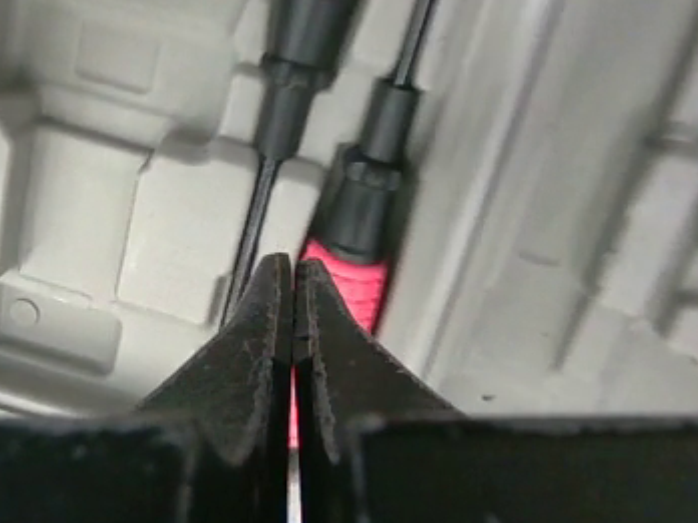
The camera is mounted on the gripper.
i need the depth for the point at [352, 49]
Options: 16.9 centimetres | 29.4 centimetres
16.9 centimetres
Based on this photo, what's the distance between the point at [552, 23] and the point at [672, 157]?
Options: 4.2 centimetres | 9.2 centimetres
4.2 centimetres
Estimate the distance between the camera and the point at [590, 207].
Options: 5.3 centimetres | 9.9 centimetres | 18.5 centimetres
18.5 centimetres
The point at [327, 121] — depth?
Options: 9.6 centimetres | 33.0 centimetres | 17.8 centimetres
17.8 centimetres
